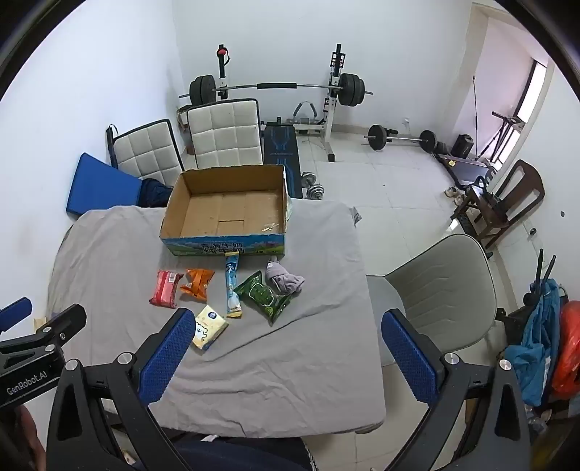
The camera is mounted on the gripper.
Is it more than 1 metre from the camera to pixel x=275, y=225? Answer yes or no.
no

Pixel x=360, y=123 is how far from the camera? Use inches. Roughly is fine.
81 inches

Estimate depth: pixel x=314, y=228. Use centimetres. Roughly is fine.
62 centimetres

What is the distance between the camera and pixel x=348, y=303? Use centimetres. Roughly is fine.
51 centimetres

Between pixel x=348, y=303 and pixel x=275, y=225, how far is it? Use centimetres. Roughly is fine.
29 centimetres

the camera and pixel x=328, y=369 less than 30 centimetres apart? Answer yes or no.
no

